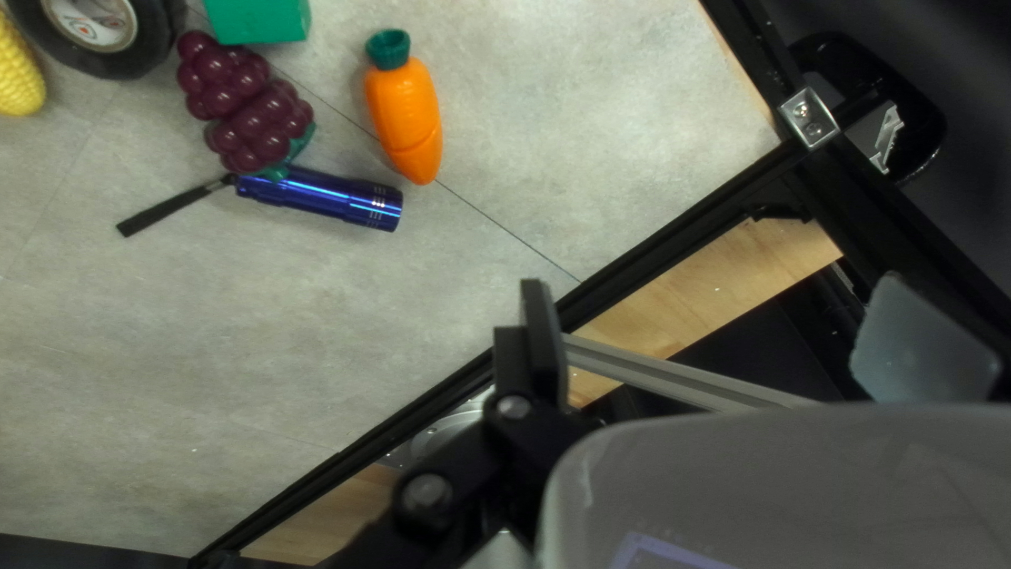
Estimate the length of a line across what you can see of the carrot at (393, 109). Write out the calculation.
Real size ≈ 3.3 cm
Endpoints: (370, 115), (436, 99)
Size in pixels = √((436 - 370)² + (115 - 99)²) = 68 px
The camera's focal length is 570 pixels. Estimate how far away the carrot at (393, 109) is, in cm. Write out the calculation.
Depth = focal length · real size / size in pixels = 570 · 3.3 / 68 = 27.7 cm
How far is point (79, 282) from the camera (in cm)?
35.6
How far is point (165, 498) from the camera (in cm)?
57.1
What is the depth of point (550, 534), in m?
0.072
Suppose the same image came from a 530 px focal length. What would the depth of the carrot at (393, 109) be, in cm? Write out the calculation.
Depth = focal length · real size / size in pixels = 530 · 3.3 / 68 = 25.7 cm
